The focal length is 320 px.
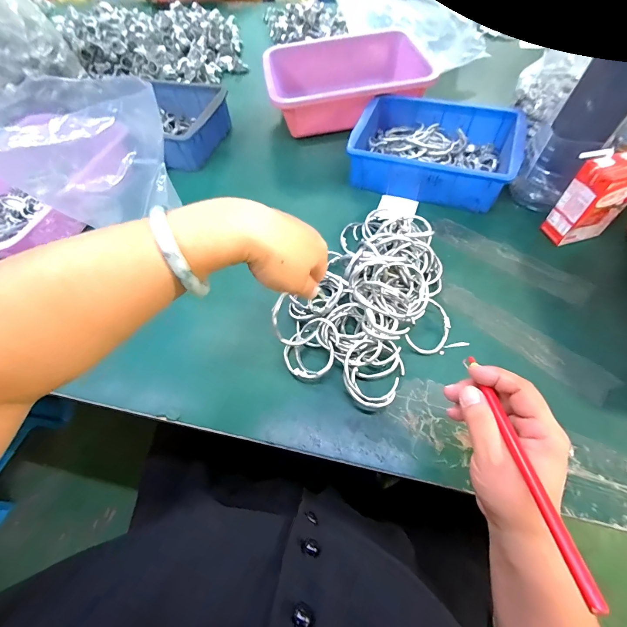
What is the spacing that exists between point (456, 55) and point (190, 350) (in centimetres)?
77.7

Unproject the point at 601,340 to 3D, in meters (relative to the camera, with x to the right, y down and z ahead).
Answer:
(0.341, 0.032, 0.379)

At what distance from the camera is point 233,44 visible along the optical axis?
79.9 centimetres

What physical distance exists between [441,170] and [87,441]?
1279mm

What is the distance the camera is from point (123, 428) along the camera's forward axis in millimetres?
1132

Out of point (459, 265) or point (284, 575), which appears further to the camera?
point (459, 265)

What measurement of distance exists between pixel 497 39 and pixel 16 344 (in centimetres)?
108.1

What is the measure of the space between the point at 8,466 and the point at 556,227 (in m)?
1.418

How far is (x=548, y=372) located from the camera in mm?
362

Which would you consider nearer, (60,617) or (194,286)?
(60,617)

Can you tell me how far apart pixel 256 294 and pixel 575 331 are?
398mm

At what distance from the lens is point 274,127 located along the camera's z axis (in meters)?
0.644

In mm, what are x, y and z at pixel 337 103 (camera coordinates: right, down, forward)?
(42, -370, 565)

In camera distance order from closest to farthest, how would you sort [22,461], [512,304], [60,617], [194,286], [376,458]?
[60,617] → [194,286] → [376,458] → [512,304] → [22,461]

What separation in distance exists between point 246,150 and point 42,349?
0.534 metres

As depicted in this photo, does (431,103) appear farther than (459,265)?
Yes

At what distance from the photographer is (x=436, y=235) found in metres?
0.473

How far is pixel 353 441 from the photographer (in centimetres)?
33.8

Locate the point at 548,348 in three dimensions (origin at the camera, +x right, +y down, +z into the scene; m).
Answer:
(0.275, 0.041, 0.375)

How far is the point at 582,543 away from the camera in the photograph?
867mm

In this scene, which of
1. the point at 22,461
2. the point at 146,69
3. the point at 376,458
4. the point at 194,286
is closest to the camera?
the point at 194,286

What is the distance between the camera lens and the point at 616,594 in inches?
31.98

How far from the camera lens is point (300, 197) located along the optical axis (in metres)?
0.552
